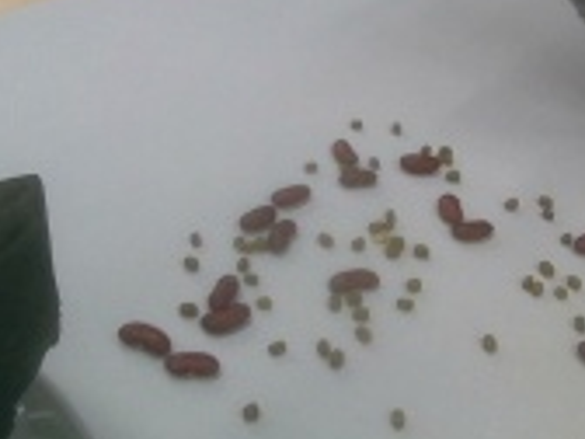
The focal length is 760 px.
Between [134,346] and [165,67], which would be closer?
[134,346]

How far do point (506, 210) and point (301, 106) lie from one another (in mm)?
102

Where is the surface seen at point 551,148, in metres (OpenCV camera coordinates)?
(0.113, -0.031, 0.324)

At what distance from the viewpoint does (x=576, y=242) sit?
0.918ft

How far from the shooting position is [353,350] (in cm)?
24.5

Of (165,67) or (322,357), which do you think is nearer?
(322,357)

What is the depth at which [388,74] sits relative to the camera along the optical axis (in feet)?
1.175

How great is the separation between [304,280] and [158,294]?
4.9 centimetres

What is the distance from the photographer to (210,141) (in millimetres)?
316

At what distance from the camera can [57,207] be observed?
284 mm

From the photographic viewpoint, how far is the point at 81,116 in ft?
1.057

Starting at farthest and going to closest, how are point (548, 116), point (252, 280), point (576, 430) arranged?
1. point (548, 116)
2. point (252, 280)
3. point (576, 430)

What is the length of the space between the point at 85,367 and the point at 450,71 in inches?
8.76

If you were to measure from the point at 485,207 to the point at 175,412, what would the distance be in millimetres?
143

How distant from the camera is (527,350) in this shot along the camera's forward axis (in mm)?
248

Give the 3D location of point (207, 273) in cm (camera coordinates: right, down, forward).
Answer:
(-2.9, 1.8, 26.4)

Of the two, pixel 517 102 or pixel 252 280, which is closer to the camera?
pixel 252 280

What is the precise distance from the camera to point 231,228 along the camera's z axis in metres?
0.280

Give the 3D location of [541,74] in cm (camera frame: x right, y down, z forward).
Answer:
(12.4, -7.2, 36.6)

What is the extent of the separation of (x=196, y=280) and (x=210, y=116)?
0.092 m

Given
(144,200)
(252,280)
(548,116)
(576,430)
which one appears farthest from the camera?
(548,116)

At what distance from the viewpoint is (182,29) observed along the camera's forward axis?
376 millimetres

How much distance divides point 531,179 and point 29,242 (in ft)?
0.846
